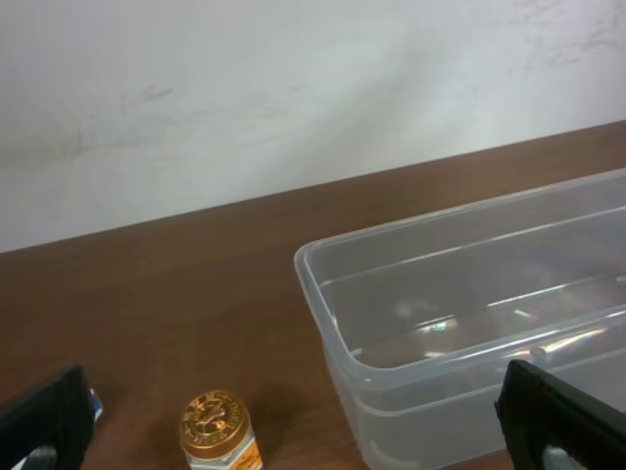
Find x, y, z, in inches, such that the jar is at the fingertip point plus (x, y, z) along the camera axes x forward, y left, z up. [5.2, 1.7, -3.1]
